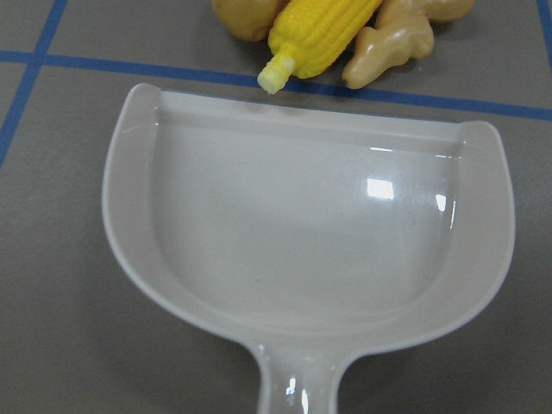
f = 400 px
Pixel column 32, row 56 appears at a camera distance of 29.2 cm.
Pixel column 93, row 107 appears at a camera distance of 27.9 cm.
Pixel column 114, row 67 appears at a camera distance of 29.2 cm.
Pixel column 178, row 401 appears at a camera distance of 21.4 cm.
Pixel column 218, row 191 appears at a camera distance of 25.9 cm.
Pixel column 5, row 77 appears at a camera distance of 28.5 cm.
